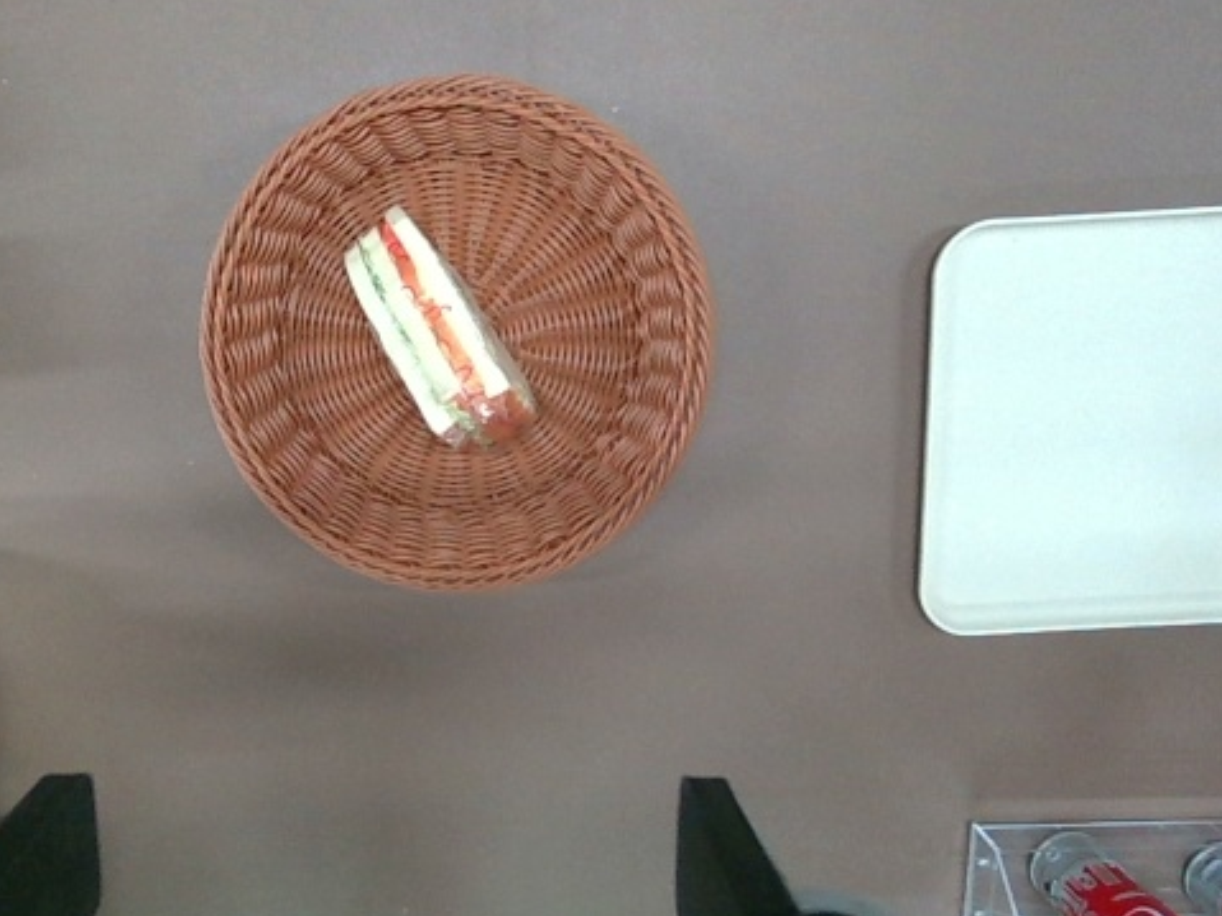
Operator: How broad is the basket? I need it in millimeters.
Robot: 289
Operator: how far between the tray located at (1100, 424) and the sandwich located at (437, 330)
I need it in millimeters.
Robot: 429
